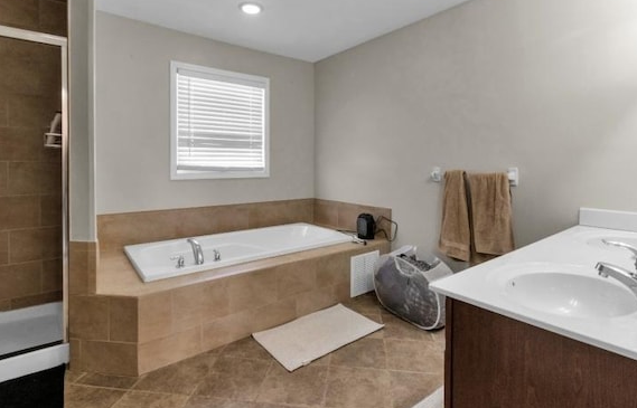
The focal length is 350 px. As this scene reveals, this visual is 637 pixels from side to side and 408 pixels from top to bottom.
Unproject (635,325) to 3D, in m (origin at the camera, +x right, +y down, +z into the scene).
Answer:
(0.73, 0.28, 0.80)

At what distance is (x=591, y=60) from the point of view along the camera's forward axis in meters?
2.02

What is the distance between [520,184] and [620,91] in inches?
28.3

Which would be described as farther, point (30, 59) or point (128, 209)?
point (128, 209)

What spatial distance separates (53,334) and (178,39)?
2494mm

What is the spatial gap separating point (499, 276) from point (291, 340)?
1569 mm

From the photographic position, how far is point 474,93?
2605 mm

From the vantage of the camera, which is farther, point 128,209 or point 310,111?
point 310,111

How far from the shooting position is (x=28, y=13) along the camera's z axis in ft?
8.01

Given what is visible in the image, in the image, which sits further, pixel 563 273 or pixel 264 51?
pixel 264 51

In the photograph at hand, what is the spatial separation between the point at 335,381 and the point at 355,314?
0.85 metres

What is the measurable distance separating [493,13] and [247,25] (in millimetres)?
1909

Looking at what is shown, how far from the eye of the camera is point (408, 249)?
9.58ft

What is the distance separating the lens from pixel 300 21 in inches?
117

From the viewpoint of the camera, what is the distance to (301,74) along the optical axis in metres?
3.99

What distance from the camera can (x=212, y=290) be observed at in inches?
87.0

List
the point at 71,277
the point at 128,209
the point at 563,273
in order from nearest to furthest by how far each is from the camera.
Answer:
1. the point at 563,273
2. the point at 71,277
3. the point at 128,209

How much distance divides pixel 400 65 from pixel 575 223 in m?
1.88

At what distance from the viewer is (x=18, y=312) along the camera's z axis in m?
2.44

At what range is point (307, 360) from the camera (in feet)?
6.87

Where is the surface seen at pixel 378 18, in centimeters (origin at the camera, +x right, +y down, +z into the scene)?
(49, -152, 290)

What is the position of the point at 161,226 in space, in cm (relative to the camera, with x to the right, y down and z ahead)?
(-139, 20, 312)

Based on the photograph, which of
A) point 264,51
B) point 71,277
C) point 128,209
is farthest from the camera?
point 264,51
